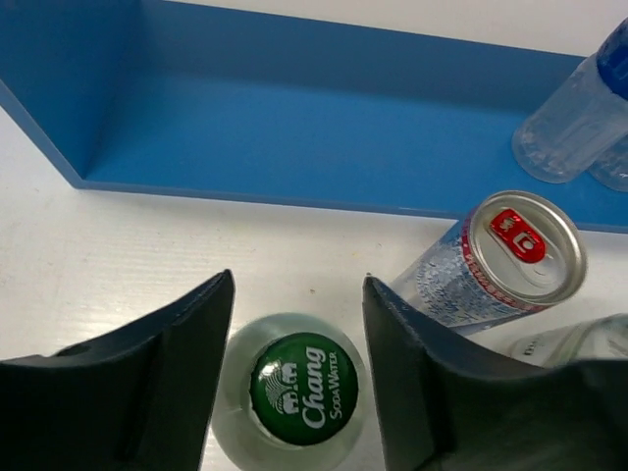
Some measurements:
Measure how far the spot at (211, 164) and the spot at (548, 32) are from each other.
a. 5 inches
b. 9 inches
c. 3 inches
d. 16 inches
d.
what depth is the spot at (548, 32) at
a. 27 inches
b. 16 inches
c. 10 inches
b.
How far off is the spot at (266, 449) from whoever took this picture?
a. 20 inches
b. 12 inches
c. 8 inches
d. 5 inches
d.
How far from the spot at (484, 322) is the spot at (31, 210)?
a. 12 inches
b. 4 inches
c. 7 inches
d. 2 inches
a.
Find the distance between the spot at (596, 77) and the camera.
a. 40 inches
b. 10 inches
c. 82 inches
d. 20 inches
b.
